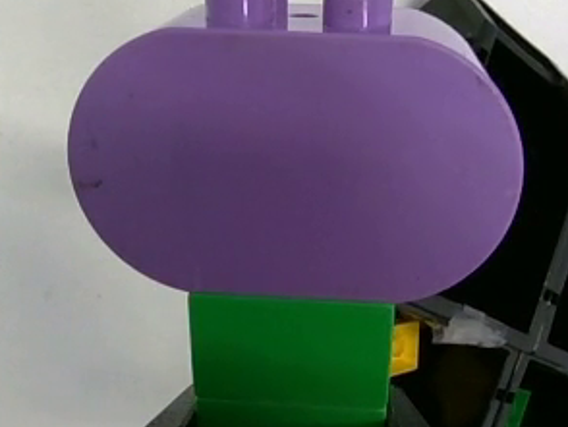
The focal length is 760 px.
Depth reading at the spot at (393, 296)? Answer in cm. Leave out the unit.
=> 10.6
Pick the nearer of the spot at (530, 180) and the spot at (433, 140).
=> spot at (433, 140)
What's nearer the camera in this picture, the spot at (424, 395) or the spot at (184, 410)?
=> spot at (184, 410)
How far is the spot at (213, 350) from me, looking through this camera? Answer in cm. Leave out the unit.
=> 11.9
Say the depth of the spot at (433, 66). Answer in cm. Leave out the unit.
=> 9.4
